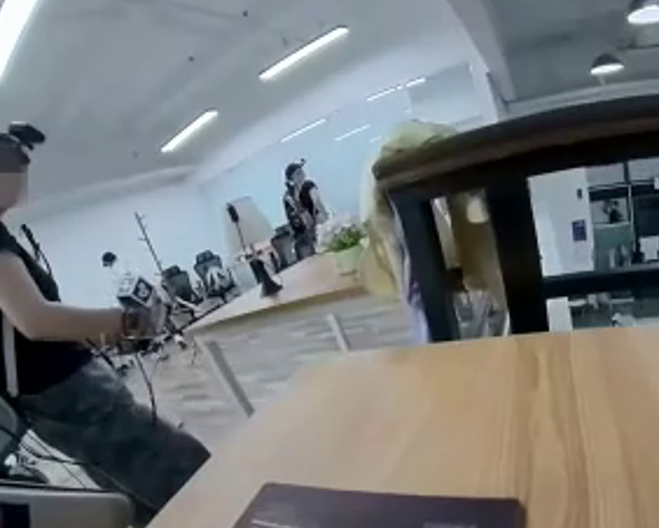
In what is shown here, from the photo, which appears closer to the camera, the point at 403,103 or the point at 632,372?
the point at 632,372

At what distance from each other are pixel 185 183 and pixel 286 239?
2.449m

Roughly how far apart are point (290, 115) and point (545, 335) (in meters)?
5.724

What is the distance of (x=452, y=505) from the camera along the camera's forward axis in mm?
192

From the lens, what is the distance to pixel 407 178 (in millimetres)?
514

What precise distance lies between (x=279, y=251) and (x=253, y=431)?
5.103m

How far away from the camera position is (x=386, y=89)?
481.9 centimetres

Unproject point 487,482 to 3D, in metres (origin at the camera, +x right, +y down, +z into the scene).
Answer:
(0.112, 0.154, 0.201)

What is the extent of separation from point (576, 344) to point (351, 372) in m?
0.292

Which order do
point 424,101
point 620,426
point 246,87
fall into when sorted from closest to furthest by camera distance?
1. point 620,426
2. point 424,101
3. point 246,87

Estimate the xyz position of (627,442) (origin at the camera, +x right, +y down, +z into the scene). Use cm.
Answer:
(21.8, 11.8, 17.6)

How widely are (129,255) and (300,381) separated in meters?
5.714

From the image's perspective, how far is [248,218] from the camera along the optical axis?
4.197 feet

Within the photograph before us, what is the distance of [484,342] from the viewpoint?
1.344 ft

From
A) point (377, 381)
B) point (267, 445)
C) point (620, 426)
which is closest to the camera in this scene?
point (620, 426)

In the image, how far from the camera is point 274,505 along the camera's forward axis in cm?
25.6

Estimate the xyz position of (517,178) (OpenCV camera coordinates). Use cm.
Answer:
(24.4, -12.6, 44.3)

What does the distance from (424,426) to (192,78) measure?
19.343 feet

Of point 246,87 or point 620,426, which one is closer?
point 620,426

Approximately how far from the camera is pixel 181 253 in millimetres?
5992

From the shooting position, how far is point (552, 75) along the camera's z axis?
15.700ft

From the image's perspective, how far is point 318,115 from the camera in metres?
5.348

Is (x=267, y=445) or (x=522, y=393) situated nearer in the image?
(x=522, y=393)
